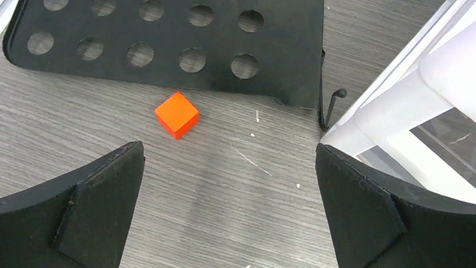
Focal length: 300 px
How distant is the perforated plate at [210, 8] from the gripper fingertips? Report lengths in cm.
18.4

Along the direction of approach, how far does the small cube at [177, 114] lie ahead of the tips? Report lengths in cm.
7.0

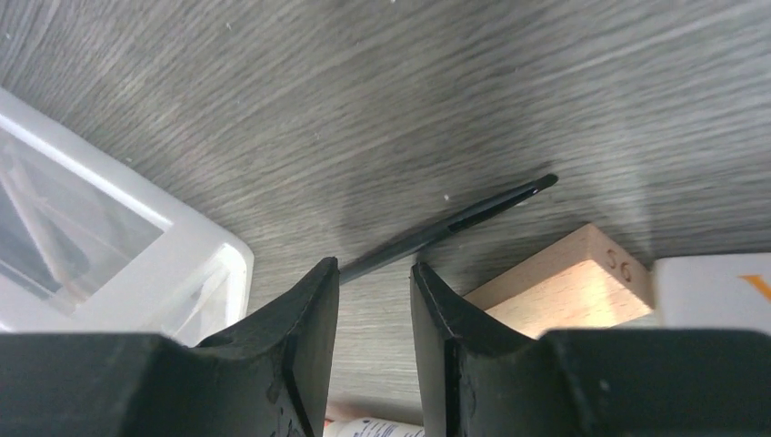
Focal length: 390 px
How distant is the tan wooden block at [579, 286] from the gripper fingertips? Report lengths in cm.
7.1

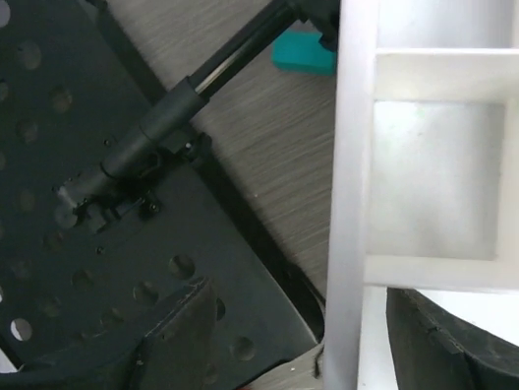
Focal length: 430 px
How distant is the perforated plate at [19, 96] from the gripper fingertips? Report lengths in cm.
34.9

